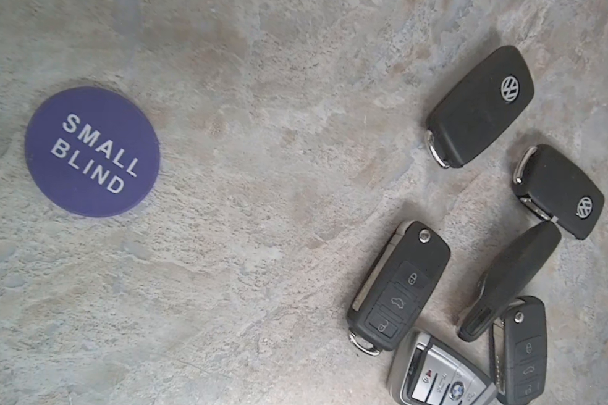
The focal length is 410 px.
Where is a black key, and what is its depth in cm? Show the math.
Pixel: (477, 110)
Opposite edges: (431, 152), (526, 65)
Apparent size = √((526 - 431)² + (152 - 65)²) = 129 px
Actual size ≈ 6.6 cm
Distance from the camera = focal length × actual size / apparent size = 410 × 6.6 / 129 = 21.0 cm
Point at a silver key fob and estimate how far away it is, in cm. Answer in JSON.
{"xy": [440, 386], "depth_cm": 23.1}
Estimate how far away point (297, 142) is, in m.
0.194
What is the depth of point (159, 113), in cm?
17.1
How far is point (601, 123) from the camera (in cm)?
26.4
